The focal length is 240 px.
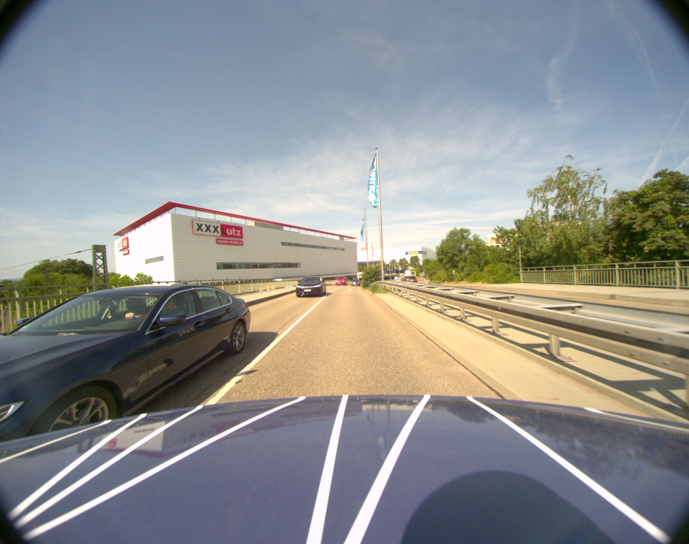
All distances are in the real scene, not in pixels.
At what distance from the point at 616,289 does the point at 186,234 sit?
89.2 meters

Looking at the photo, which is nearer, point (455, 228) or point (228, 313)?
point (228, 313)

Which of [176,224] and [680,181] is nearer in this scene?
[680,181]

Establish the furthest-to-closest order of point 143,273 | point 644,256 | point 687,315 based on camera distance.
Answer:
point 143,273
point 644,256
point 687,315

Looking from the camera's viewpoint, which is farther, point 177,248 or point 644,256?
point 177,248

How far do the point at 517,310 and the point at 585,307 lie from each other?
7.31m

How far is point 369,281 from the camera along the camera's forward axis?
1098 inches

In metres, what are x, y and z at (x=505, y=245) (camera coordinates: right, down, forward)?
(15.09, -2.77, 22.83)

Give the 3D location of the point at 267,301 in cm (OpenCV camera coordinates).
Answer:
(-503, 173, 1548)

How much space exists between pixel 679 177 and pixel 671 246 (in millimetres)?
3084

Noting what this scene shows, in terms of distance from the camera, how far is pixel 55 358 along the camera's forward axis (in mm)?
2317

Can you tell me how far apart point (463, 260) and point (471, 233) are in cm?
455

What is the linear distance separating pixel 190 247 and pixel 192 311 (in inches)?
3367

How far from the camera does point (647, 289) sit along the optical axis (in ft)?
37.2

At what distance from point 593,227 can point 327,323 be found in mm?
16689

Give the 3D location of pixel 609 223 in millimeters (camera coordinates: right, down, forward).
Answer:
(15449, -2983, 14159)

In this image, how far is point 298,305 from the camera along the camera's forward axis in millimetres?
13671

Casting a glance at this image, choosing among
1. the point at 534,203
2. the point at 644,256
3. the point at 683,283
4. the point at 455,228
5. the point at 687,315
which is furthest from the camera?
the point at 455,228

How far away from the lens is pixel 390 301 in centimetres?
1280

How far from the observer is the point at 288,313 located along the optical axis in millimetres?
10794

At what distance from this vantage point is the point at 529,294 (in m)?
14.1

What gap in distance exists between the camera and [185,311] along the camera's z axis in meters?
3.75

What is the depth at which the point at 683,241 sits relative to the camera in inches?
409
